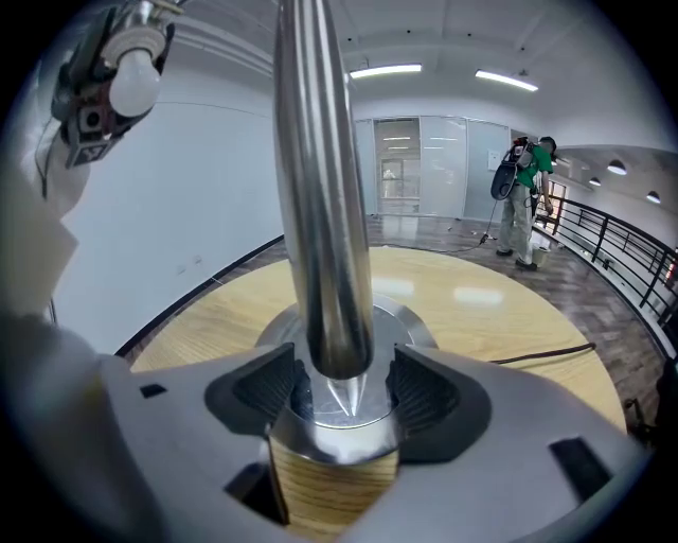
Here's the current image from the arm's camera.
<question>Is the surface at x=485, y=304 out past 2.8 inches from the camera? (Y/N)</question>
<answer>Y</answer>
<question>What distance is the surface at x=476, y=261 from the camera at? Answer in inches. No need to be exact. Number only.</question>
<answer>61</answer>
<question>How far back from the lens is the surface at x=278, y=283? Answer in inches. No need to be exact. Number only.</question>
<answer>10</answer>
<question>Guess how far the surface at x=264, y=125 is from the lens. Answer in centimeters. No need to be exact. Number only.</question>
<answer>197</answer>
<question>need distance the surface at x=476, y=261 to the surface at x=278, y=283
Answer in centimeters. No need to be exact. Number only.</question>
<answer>216</answer>
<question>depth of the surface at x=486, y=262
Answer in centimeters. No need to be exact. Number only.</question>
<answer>150</answer>
